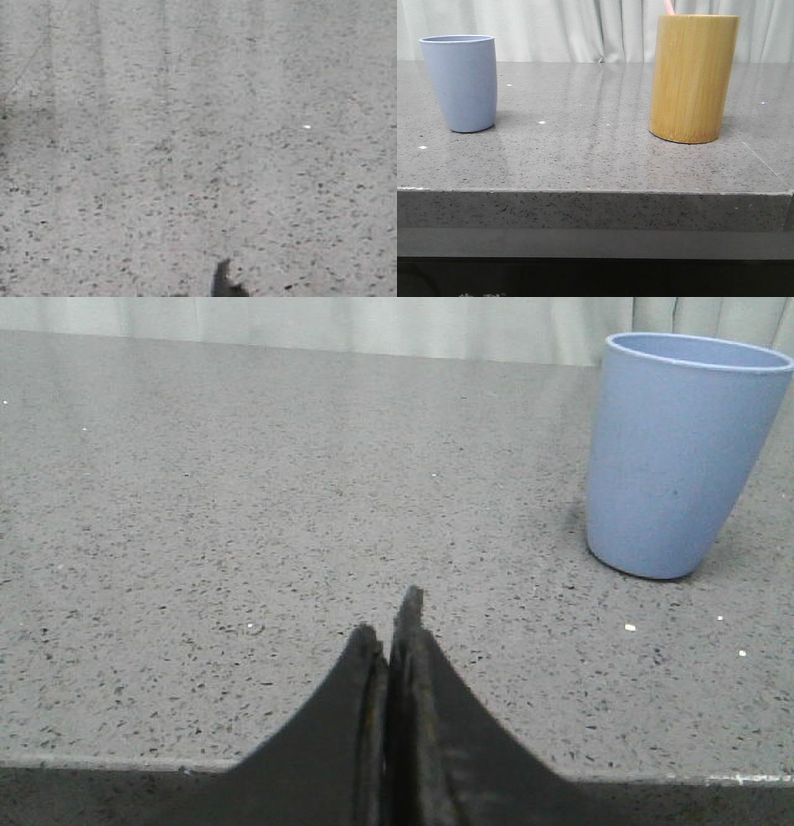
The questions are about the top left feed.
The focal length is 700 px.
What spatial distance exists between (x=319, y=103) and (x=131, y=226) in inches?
5.01

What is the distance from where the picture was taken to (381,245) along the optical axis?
0.24 meters

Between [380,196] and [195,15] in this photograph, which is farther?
[195,15]

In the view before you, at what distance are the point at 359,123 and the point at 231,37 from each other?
12.4cm

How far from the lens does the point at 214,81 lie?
363 millimetres

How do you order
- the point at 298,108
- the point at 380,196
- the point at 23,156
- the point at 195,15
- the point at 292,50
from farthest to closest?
the point at 195,15
the point at 292,50
the point at 298,108
the point at 23,156
the point at 380,196

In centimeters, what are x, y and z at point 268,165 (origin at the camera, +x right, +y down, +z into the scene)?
(2.9, 0.7, 28.9)

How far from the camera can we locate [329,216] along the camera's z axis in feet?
0.84

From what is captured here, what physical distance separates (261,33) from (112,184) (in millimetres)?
179

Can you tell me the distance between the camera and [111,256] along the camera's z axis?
0.24 meters

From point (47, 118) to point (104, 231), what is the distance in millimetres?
98

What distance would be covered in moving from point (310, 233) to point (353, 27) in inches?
8.32

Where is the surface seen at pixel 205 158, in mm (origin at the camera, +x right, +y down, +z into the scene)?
(3, 4, 296)

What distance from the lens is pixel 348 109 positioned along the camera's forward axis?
0.33 m

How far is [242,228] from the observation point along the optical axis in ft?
0.83

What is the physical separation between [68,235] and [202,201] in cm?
5.2

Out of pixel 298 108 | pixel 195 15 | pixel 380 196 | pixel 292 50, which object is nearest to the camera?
pixel 380 196

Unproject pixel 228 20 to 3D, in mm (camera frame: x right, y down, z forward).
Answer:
(19, -81, 444)

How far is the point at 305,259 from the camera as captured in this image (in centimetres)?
23.6

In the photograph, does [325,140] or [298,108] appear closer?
[325,140]

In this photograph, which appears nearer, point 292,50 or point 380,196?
point 380,196

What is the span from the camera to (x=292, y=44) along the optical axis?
405 mm

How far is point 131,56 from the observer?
15.68 inches
